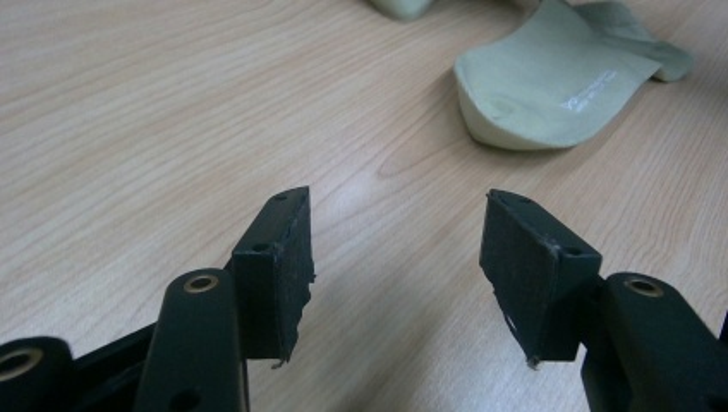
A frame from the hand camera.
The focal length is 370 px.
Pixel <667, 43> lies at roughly 22.8 centimeters from the camera.
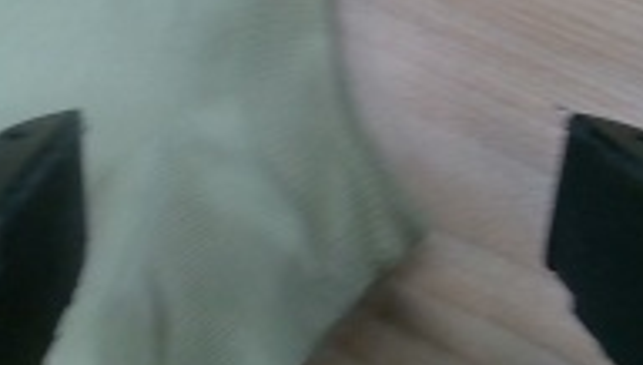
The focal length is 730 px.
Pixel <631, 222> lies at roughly 8.5 centimeters from the camera.
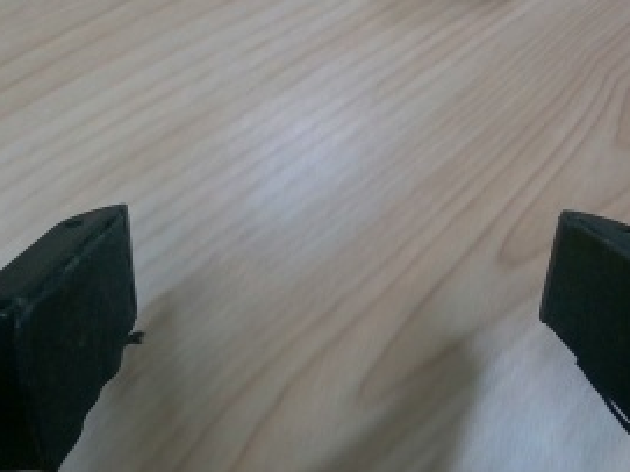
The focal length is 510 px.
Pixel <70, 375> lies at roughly 7.0 centimeters from the camera.
